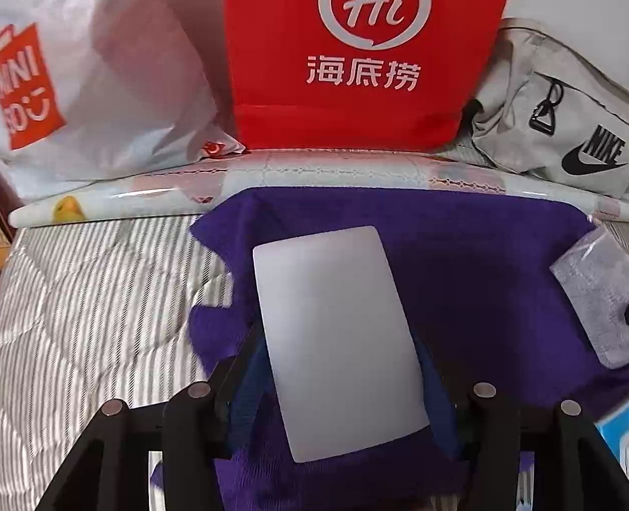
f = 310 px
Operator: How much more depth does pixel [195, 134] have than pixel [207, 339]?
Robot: 9.0 cm
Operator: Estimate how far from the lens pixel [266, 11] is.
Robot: 17.3 cm
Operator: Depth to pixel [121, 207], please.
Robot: 22.5 cm
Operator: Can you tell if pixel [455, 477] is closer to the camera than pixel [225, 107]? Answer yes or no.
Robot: Yes
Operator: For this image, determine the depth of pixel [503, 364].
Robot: 18.4 cm
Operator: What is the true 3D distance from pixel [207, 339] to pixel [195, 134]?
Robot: 18.5 cm
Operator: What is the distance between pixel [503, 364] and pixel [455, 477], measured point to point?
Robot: 9.6 cm
